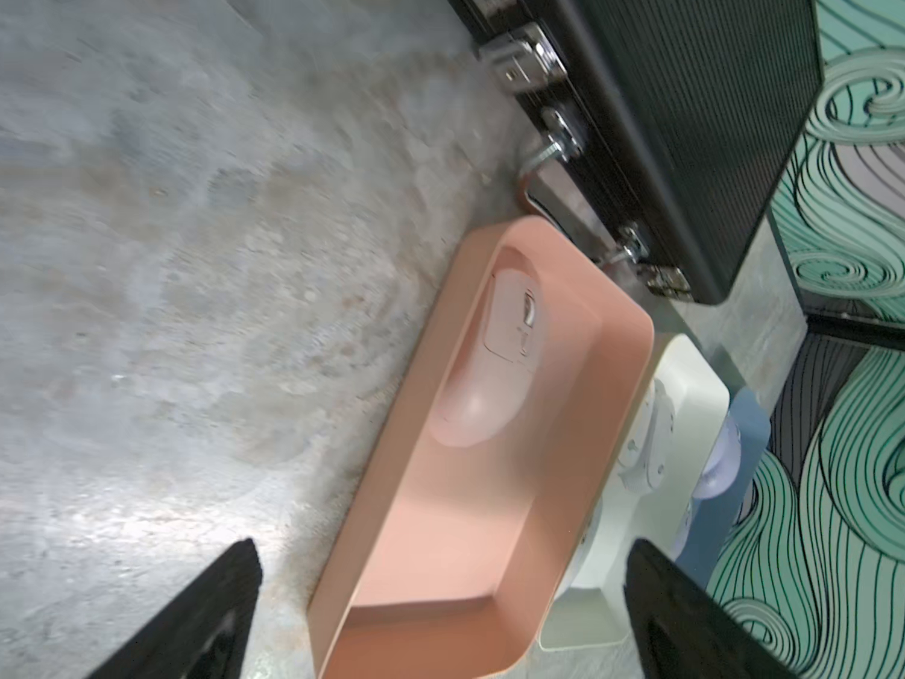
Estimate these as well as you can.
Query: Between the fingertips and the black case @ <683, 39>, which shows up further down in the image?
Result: In the image, the fingertips appear further down.
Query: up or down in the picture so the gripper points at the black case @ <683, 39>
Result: Up, in its own frame.
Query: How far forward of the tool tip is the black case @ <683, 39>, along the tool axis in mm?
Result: 195 mm.
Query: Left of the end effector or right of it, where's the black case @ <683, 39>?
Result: The answer is right.
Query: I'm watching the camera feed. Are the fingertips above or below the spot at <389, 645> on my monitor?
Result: The fingertips appear above the spot at <389, 645> in the image.
